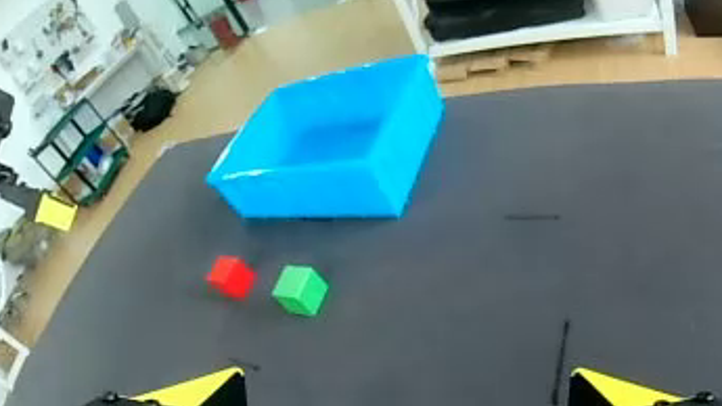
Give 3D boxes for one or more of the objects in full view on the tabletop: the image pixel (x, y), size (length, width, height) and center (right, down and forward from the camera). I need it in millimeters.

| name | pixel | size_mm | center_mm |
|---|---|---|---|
| green cube | [300, 289] | [34, 33, 28] | [-48, 76, 369] |

